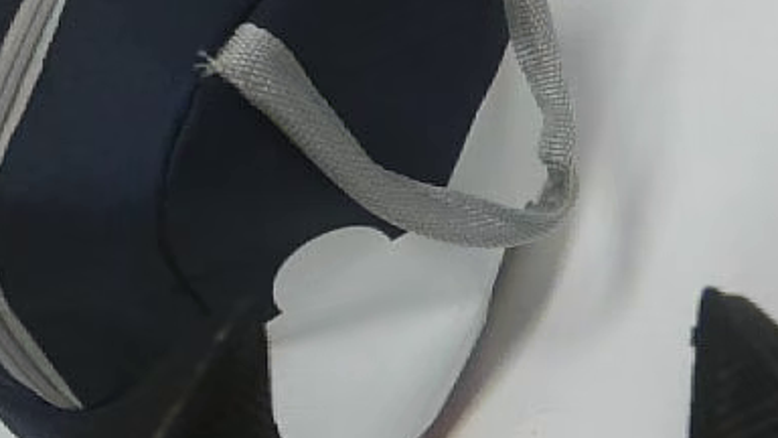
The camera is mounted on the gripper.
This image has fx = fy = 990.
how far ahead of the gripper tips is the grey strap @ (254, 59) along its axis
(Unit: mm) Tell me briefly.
The remaining forward travel before the fingers are even with the grey strap @ (254, 59) is 126mm.
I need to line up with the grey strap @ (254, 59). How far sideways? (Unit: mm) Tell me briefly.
Measured left/right from the fingertips, the grey strap @ (254, 59) sits 51mm to the left.
